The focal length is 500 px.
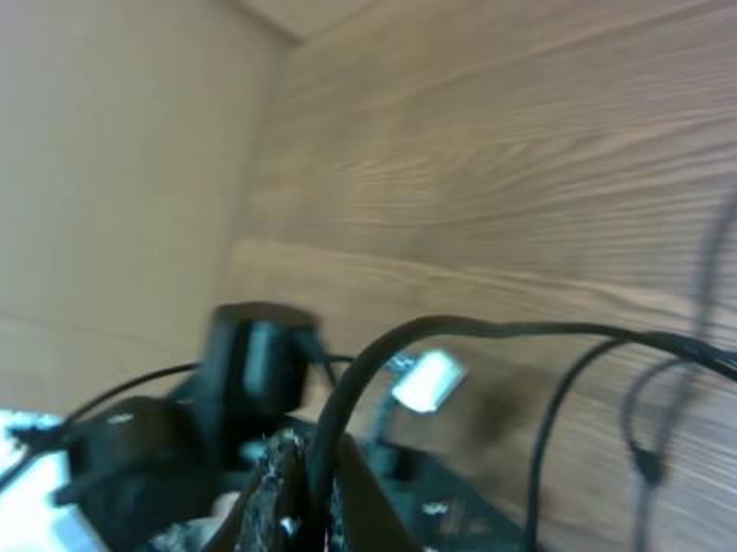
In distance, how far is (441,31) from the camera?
596 mm

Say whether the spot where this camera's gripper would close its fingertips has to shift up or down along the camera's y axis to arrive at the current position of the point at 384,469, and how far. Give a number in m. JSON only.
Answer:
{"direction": "down", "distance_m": 0.072}

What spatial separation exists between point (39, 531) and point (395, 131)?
0.531 m

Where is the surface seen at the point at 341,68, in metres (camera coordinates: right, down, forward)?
(-0.043, -0.322, 0.768)

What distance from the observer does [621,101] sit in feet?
1.319

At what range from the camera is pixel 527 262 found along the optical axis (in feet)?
1.407

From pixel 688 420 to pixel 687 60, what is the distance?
0.250 meters

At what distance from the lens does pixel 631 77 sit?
0.400 m

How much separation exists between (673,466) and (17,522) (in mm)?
370

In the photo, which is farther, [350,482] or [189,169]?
[189,169]

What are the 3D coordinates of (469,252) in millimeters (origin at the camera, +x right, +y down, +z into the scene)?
(93, -22, 480)

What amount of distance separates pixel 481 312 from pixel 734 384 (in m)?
0.187

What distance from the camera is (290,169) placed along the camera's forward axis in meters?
0.812

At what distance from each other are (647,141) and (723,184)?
0.064 metres

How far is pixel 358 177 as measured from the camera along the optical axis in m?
0.654

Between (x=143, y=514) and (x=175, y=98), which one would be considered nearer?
(x=143, y=514)

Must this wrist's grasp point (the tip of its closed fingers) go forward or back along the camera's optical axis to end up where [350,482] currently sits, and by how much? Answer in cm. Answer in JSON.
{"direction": "back", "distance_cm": 2.3}

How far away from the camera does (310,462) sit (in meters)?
0.078

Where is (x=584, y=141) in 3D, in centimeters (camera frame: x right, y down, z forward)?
(17.3, -10.9, 41.7)

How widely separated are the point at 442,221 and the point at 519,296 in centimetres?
12.6

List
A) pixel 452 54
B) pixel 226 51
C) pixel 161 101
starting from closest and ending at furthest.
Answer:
pixel 452 54 < pixel 161 101 < pixel 226 51

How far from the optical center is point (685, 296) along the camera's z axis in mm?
334

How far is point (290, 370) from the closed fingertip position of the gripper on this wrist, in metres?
0.209

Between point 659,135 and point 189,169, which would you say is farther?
point 189,169

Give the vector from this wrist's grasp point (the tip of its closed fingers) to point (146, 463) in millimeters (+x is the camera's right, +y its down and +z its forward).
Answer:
(-109, 66, 160)

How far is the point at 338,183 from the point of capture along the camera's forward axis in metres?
0.686

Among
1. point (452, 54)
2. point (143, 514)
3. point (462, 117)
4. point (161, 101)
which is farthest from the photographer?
point (161, 101)
